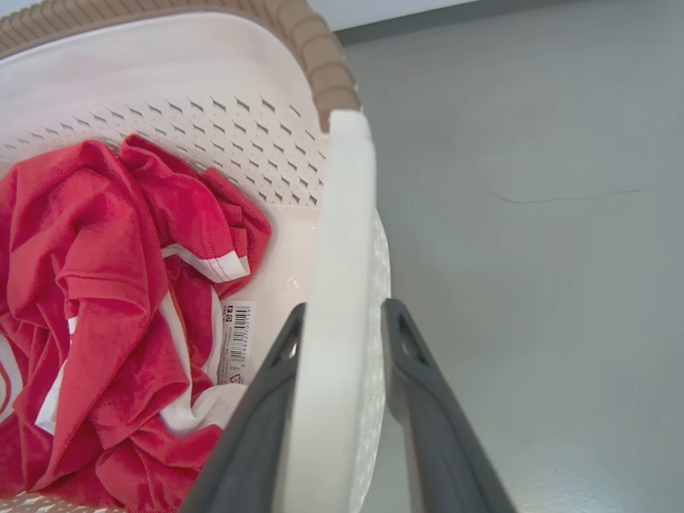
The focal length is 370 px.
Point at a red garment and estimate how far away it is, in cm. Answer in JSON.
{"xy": [75, 223], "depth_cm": 17.7}
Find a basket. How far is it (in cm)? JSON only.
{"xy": [186, 61], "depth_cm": 13.1}
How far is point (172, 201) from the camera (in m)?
0.190
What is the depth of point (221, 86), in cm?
14.0
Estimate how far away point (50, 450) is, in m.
0.180
